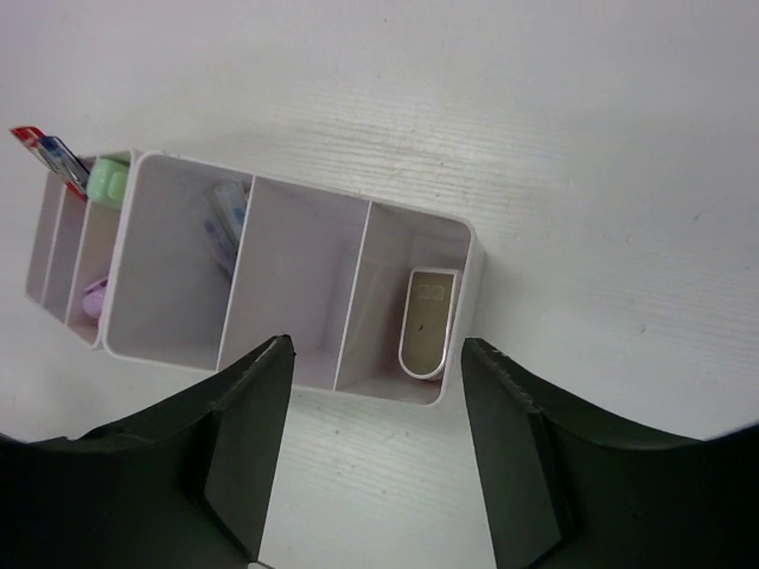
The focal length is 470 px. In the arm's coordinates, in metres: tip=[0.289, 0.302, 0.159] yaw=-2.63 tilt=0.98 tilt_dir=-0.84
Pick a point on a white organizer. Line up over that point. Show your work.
White organizer: pixel (327, 257)
Going straight down, the gripper lands at: (440, 338)
Error right in the image ≈ -0.076 m
Error up in the image ≈ 0.051 m
Image right, in the arm's axes = (cos(yaw), sin(yaw)) = (cos(-2.63), sin(-2.63)) = (-0.872, -0.490)
Image up, in the arm's axes = (-sin(yaw), cos(yaw)) = (0.490, -0.872)
Move = error right · image right + error up · image up = -0.076 · (-0.872, -0.490) + 0.051 · (0.490, -0.872) = (0.091, -0.007) m
New position = tip + move = (0.289, 0.302) + (0.091, -0.007) = (0.380, 0.295) m
Length of the move = √(0.091² + (-0.007)²) = 0.091 m
Lined up before the move (within 0.02 m)? 0.091 ≥ 0.02, so no
